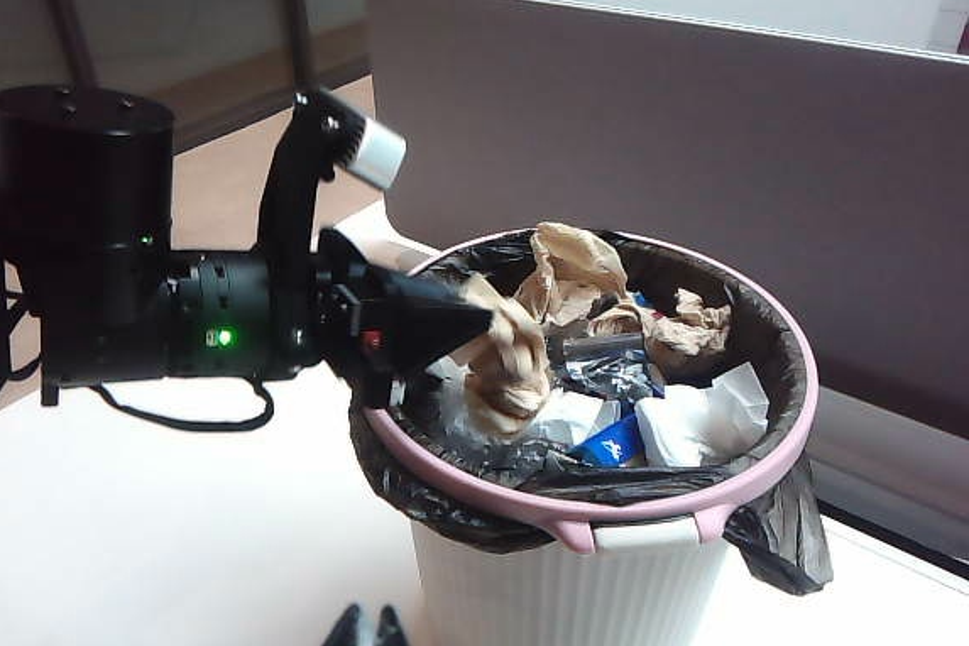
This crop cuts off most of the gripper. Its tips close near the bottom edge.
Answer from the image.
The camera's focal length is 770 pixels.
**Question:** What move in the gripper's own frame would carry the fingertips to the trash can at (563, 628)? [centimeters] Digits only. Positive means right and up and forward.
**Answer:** (7.2, -27.4, 20.5)

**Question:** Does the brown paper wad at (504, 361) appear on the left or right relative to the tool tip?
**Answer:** right

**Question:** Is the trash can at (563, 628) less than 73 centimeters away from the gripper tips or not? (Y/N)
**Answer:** Y

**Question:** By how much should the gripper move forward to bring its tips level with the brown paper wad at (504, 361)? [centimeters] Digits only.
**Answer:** 28.1

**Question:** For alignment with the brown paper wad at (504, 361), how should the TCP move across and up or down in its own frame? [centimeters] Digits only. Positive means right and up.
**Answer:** (3.9, -15.4)

